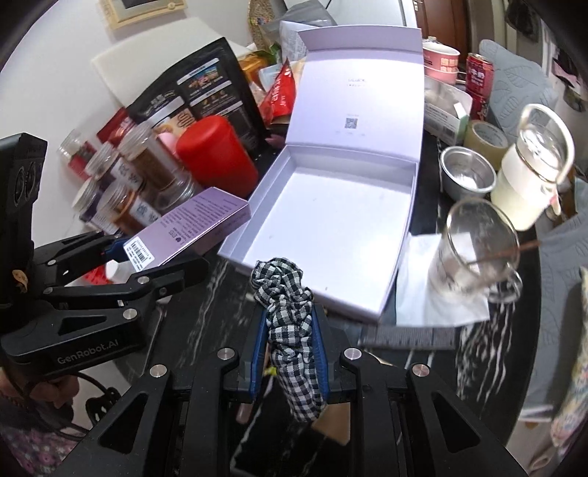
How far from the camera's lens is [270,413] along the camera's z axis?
0.762ft

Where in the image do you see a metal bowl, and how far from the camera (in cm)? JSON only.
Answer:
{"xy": [466, 176], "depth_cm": 27.3}

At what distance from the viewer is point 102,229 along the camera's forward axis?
27.6cm

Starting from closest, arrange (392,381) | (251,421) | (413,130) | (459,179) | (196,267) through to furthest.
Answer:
(392,381) < (196,267) < (251,421) < (413,130) < (459,179)

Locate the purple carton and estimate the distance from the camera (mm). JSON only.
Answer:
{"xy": [191, 228], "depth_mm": 140}

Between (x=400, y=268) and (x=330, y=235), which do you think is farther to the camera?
(x=330, y=235)

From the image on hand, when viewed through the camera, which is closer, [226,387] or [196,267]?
[226,387]

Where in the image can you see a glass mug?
(474, 249)

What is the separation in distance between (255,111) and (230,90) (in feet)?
0.229

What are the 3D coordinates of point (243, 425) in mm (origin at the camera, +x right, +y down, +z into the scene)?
(-62, 235, 231)

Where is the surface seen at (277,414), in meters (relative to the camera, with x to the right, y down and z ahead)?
(-0.015, 0.207, 0.229)

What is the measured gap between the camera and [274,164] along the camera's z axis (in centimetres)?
34.5

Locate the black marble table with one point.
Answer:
(488, 348)

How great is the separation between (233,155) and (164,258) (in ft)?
0.874

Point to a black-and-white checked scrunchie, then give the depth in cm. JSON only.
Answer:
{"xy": [284, 297], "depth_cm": 11.3}

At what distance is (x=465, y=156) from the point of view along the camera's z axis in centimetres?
25.6

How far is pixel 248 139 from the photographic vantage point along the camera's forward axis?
1.345ft

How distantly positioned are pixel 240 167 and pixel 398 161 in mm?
252

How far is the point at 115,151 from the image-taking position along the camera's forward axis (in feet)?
0.797

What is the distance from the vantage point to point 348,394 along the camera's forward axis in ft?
0.199

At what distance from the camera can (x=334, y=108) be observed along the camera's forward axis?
30.7 centimetres

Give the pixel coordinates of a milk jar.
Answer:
(529, 179)

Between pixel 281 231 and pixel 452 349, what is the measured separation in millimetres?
292
